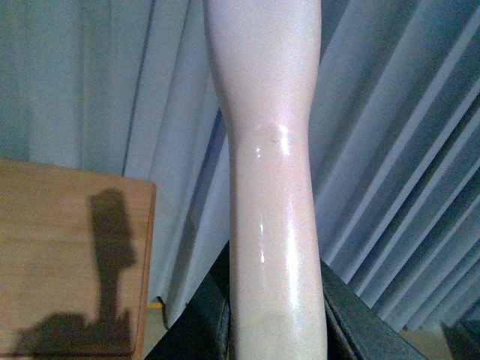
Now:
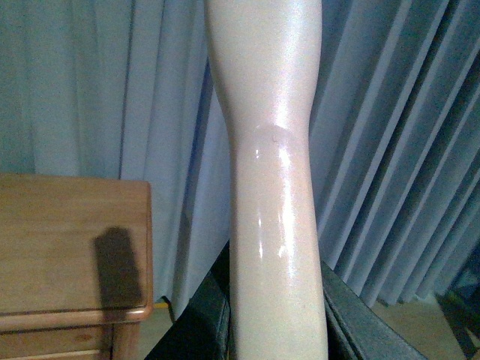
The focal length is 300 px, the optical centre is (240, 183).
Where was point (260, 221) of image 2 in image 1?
moved
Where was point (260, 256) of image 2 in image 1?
moved
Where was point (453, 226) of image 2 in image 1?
[477, 260]
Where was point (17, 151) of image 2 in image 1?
[11, 135]
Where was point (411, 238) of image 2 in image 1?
[430, 268]
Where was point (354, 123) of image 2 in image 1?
[392, 143]
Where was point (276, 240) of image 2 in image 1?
moved
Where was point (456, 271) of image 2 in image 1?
[471, 306]
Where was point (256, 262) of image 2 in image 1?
moved
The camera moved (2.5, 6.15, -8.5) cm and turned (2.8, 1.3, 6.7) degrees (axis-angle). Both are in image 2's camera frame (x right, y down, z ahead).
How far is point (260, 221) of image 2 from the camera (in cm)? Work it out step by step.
Match in image 1: it moved, so can't triangulate
Depth by eye ≈ 7.4 cm
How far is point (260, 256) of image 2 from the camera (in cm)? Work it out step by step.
Match in image 1: it moved, so can't triangulate
Depth by eye ≈ 7.1 cm
